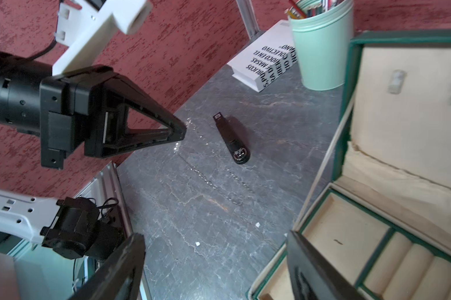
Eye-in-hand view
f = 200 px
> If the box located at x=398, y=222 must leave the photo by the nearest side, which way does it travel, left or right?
right
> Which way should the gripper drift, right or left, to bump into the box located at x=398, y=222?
right
